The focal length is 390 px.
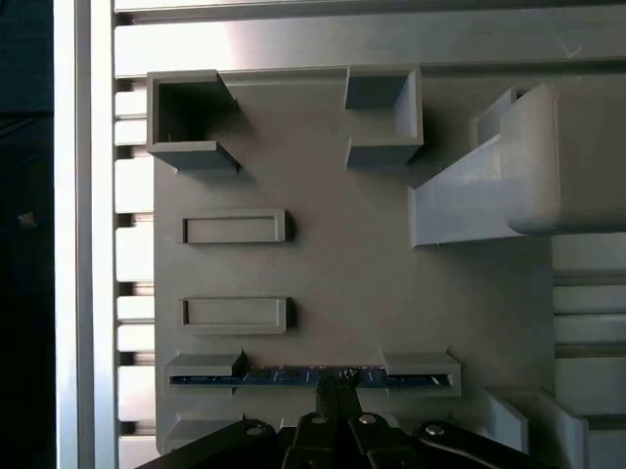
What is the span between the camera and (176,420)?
0.211m

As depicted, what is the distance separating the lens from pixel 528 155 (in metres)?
0.074

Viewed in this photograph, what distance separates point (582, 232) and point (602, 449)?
0.206 metres

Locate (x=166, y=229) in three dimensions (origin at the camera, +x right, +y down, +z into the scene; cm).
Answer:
(-8.0, -0.6, 21.4)

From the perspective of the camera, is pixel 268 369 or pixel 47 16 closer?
pixel 268 369

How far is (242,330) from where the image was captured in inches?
7.86

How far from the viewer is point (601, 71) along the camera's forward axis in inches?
8.51

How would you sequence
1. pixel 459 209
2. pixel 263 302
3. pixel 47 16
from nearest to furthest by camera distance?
pixel 459 209
pixel 263 302
pixel 47 16

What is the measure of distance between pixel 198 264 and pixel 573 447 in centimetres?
20.0

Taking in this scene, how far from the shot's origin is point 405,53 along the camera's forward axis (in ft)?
0.716

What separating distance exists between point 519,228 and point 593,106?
1.02 inches

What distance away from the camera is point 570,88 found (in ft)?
0.236

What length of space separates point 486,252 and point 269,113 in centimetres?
14.1

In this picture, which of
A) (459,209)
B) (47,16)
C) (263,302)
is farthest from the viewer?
(47,16)

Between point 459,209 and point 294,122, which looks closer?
point 459,209

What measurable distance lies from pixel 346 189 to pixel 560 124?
142 millimetres

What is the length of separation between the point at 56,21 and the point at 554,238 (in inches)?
12.36

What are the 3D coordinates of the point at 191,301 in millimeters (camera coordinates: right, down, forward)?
(-64, 33, 204)

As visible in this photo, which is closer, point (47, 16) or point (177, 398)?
point (177, 398)

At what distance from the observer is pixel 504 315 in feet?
0.681

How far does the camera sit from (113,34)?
226 millimetres

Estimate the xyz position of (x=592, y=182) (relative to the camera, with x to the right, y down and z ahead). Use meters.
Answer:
(0.052, -0.011, 0.071)

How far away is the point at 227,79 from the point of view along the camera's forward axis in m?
0.222
